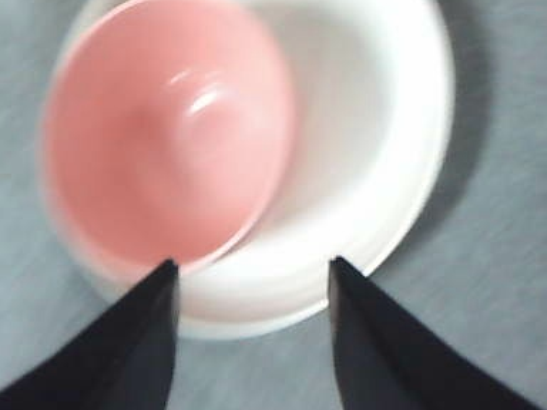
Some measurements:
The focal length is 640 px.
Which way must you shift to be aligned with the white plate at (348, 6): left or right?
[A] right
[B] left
[A]
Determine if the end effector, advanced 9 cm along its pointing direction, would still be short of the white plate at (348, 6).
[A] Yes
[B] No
[A]
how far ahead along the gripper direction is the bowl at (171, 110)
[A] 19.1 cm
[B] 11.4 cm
[A]
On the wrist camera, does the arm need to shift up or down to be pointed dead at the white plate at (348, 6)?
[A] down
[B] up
[B]
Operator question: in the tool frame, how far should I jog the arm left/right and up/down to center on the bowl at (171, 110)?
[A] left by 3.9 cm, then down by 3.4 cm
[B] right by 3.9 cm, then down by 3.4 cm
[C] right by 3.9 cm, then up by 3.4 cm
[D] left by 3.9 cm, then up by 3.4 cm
[A]
